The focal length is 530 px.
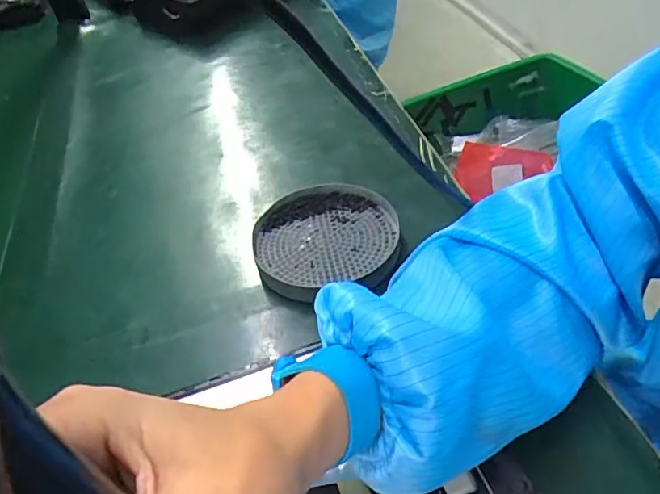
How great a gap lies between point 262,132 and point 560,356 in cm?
36.2

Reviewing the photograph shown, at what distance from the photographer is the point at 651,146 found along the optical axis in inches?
10.74

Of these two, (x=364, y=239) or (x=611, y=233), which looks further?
(x=364, y=239)

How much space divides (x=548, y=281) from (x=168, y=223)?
314 mm

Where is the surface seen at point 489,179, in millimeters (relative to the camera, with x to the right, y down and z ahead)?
(229, -97, 762)

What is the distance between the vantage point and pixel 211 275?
417 mm

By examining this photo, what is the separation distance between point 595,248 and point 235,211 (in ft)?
0.939

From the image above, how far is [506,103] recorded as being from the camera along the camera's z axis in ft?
2.735

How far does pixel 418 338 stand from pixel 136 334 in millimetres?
248

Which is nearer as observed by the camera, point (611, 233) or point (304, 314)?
point (611, 233)

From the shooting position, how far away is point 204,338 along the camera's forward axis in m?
0.371

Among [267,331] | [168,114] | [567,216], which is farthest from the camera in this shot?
[168,114]

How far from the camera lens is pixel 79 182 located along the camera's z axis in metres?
0.503

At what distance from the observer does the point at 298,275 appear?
392mm

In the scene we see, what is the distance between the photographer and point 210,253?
43.3 cm

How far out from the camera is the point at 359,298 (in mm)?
221

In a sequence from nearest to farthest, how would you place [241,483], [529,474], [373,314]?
1. [241,483]
2. [373,314]
3. [529,474]

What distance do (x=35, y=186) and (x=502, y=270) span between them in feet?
1.441

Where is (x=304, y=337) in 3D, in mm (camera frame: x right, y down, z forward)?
(-17, 62, 361)

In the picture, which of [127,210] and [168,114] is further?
[168,114]

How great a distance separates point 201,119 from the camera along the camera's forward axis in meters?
0.560

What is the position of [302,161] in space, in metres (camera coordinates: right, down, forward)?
(-0.026, -0.081, 0.499)

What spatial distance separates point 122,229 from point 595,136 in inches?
14.38
